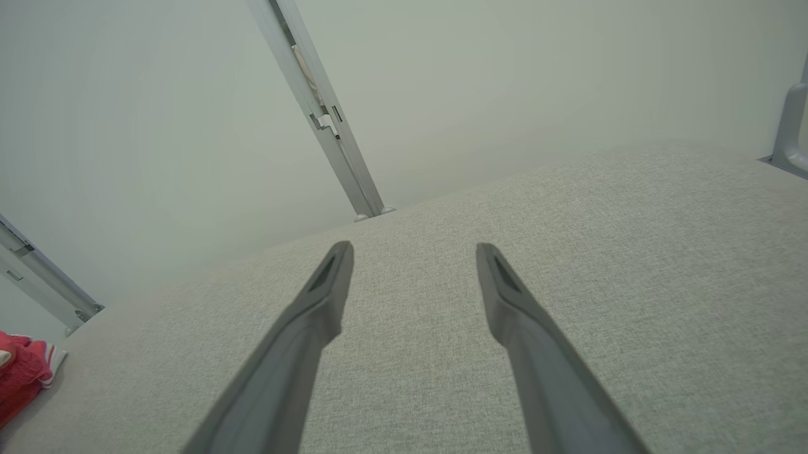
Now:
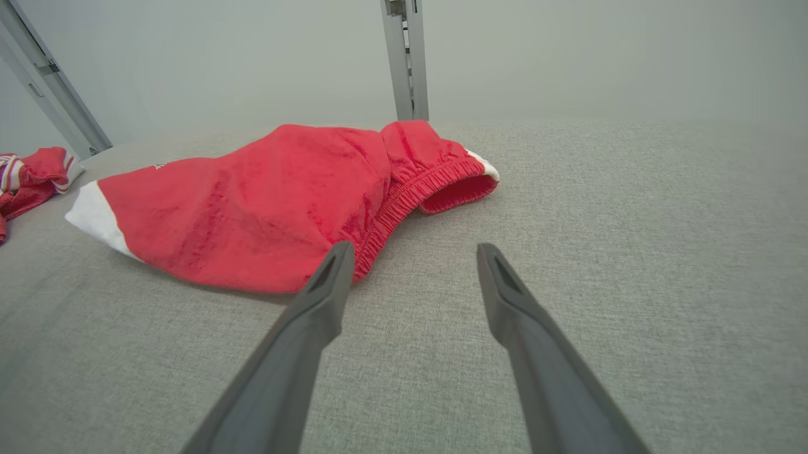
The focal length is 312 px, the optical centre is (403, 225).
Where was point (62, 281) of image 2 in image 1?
out of view
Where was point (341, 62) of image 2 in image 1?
[291, 178]
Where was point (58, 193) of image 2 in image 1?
[44, 388]
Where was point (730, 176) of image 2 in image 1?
[628, 217]
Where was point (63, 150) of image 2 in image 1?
[43, 343]
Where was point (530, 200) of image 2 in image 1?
[458, 296]
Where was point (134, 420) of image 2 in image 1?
out of view
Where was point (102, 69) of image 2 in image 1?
[75, 238]
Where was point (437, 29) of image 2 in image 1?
[364, 131]
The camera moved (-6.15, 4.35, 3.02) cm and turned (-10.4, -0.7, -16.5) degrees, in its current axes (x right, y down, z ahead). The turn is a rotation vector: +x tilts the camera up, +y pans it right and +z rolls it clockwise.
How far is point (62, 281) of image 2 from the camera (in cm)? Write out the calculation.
Same point in image 1: out of view, so can't triangulate
Depth ≈ 24.8 cm
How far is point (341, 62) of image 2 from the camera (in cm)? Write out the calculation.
Same point in image 1: (291, 178)
Lens distortion: small
Without the rotation = (291, 178) rotated by (10.4, 0.7, 16.5) degrees = (316, 87)
Parallax in x = 316 - 341 = -25 px
Pixels from centre = 316 - 403 = -87 px
Depth = (focal length × move right - pixels from centre × move ahead) / parallax = (312 × (-6.15) - (-87) × 3.02) / (-25) = (-1918.8 - (-262.74)) / (-25) = -1656.06 / (-25) = 66.2 cm
